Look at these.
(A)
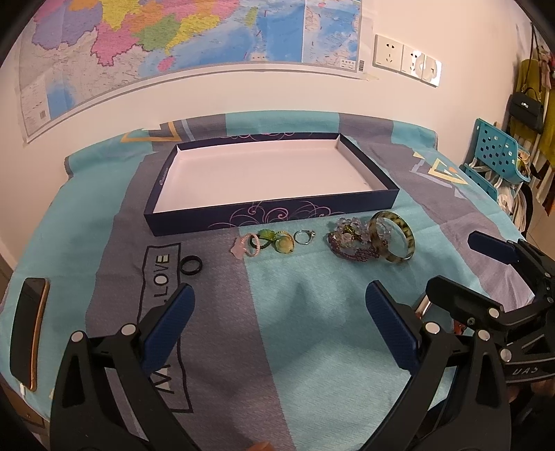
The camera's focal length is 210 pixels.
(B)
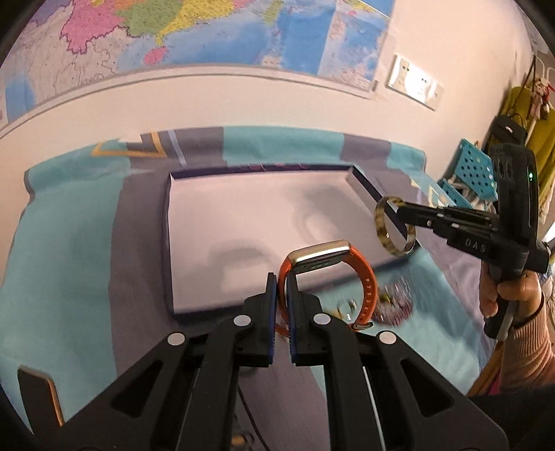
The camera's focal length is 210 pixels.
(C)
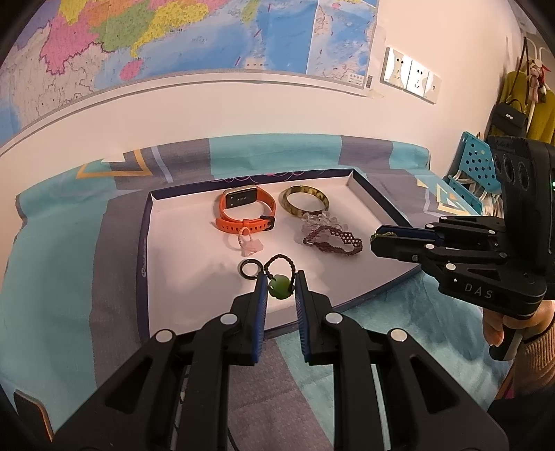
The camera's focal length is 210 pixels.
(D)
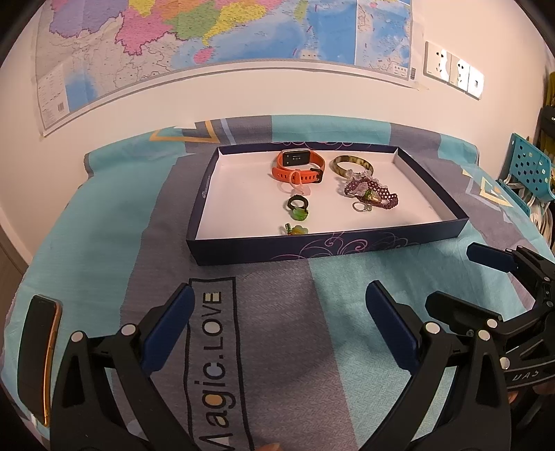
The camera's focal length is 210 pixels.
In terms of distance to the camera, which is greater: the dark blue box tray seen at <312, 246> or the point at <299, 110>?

the point at <299, 110>

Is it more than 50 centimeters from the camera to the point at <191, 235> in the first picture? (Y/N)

N

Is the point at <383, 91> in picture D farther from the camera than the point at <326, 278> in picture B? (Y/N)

Y

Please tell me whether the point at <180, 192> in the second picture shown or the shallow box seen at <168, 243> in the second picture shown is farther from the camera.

the point at <180, 192> in the second picture shown

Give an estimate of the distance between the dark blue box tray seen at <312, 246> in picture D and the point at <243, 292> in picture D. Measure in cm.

6.6 centimeters

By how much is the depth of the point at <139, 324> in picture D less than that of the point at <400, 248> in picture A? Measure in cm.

14.3 centimeters

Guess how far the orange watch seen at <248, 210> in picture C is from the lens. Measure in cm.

26.0 centimeters

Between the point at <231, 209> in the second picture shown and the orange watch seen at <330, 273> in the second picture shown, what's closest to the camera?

the orange watch seen at <330, 273> in the second picture shown

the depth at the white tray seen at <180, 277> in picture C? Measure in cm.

18.1 centimeters

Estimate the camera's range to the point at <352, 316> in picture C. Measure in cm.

17.5 centimeters

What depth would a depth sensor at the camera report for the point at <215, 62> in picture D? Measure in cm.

28.6 centimeters

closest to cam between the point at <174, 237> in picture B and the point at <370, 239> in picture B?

the point at <174, 237> in picture B

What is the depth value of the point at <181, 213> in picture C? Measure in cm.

23.9 centimeters

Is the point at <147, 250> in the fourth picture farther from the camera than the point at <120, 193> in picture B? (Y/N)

N

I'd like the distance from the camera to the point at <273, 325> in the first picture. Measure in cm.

15.1 centimeters

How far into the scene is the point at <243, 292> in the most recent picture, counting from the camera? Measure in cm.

16.0 centimeters

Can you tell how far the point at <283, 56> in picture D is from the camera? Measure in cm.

29.3 centimeters

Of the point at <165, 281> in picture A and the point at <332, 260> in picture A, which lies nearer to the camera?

the point at <165, 281> in picture A

